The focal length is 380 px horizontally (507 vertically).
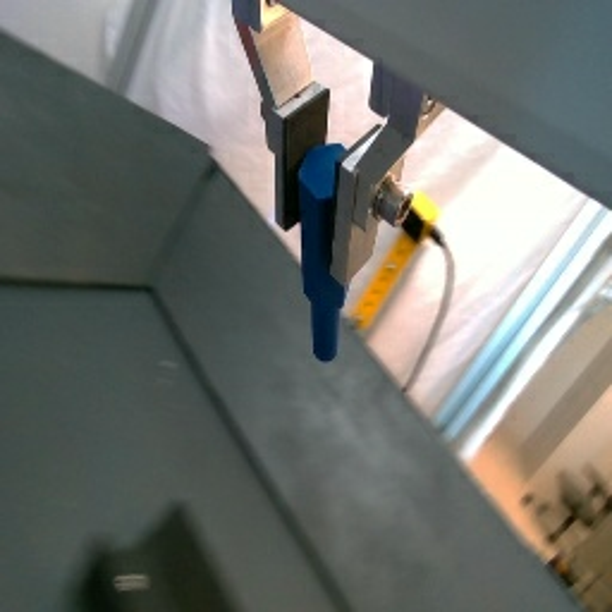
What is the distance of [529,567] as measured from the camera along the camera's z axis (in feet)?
1.433

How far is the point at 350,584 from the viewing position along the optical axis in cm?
42.6

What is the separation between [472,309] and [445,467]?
183 mm

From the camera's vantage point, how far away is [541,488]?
1.947 meters

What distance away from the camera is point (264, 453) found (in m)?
0.483

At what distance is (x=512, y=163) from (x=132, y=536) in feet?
1.915

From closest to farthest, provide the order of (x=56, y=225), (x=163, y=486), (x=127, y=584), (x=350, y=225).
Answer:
(x=350, y=225)
(x=127, y=584)
(x=163, y=486)
(x=56, y=225)

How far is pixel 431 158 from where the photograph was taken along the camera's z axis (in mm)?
577

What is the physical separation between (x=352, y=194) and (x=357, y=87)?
23.04 inches

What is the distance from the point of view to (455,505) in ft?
1.524

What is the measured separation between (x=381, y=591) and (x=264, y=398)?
0.225m

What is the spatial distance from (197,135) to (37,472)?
568 millimetres

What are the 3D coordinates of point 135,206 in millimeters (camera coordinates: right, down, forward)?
(-239, -112, 545)

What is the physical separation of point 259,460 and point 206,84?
1.831 feet

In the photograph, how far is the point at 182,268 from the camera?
1.942 feet

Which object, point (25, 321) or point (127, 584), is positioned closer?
point (127, 584)

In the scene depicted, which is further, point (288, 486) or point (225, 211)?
point (225, 211)

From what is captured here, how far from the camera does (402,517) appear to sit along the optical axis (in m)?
0.456

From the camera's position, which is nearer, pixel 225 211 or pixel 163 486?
pixel 163 486

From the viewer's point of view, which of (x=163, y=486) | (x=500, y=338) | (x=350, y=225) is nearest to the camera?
(x=350, y=225)

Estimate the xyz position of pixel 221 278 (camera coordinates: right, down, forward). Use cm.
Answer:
(-12.1, -3.5, 58.7)

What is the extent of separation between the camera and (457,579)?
0.431 m

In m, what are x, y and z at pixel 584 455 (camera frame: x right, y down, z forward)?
(1.440, 0.556, 1.867)
